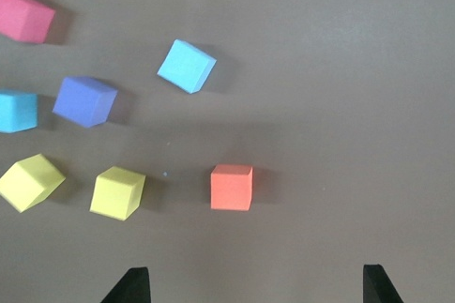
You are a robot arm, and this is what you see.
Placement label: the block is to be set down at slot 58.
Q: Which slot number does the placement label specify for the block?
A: The placement label specifies slot 58.
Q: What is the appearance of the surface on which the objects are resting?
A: A plain, smooth grey surface.
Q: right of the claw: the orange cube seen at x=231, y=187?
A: Nope.
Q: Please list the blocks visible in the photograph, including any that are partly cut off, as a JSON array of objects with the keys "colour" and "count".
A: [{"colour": "pink", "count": 1}, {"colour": "light blue", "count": 2}, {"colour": "dark blue", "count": 1}, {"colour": "yellow", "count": 2}, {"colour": "orange-red", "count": 1}]
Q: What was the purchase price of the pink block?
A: The photograph cannot show its price.
